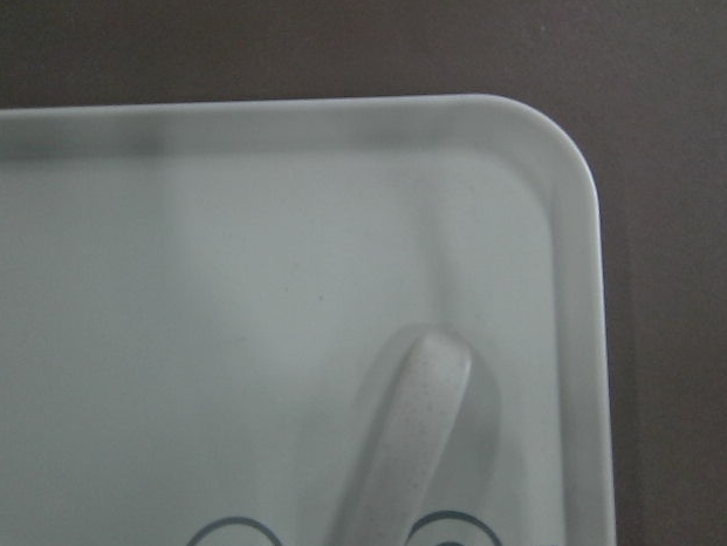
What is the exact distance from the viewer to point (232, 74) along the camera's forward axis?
0.552 ft

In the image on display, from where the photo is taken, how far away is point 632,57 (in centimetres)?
16.9

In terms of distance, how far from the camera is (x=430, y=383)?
15.7 centimetres

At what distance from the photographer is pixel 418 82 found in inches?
6.63

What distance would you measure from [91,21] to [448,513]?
0.607 feet

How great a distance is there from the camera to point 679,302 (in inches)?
6.48

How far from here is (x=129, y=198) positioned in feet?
0.54

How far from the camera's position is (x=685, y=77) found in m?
0.17

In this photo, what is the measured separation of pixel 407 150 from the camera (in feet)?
0.54

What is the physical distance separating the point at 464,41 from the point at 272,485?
146 mm

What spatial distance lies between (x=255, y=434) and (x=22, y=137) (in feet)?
0.37

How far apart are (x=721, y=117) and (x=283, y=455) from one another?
16.9 centimetres

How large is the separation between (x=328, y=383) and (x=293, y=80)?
9.3cm

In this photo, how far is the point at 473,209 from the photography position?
16.4 centimetres

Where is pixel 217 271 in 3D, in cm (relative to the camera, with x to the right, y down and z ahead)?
(-4.4, -0.1, 16.3)

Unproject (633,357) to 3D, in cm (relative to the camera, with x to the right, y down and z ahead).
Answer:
(8.1, 2.6, 16.3)

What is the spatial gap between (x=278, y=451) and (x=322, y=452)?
0.01 m

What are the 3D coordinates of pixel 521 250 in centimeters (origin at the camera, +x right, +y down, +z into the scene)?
(4.7, -0.7, 16.4)
